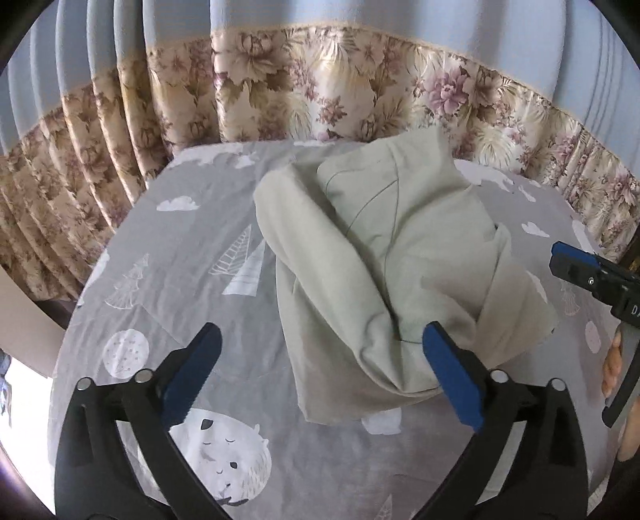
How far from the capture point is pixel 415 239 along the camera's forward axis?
6.72 inches

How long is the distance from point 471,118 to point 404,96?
0.200 meters

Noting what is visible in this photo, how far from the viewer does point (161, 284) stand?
0.225 metres

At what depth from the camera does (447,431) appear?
14.2 cm

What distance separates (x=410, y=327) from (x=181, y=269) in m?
0.230

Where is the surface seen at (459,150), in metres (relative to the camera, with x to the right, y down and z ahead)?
(0.367, -0.280, 0.534)

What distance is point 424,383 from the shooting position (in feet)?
0.389

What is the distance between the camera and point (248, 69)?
367mm

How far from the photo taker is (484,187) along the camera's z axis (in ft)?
1.276

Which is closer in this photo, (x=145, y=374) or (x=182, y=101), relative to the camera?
(x=145, y=374)

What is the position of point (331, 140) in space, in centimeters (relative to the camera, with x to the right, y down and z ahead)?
(2.4, -23.4, 46.1)

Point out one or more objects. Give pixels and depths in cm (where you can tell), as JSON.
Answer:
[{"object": "grey printed bedsheet", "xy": [180, 248], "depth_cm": 25.9}, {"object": "floral band", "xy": [320, 100]}, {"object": "pale green garment", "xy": [380, 260], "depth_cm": 16.8}]

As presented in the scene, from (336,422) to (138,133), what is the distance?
61.0 cm

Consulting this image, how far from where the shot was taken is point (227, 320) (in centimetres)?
20.5

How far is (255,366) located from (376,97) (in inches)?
20.63

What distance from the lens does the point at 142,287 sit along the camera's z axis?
22.0 cm

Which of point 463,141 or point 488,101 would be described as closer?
point 488,101
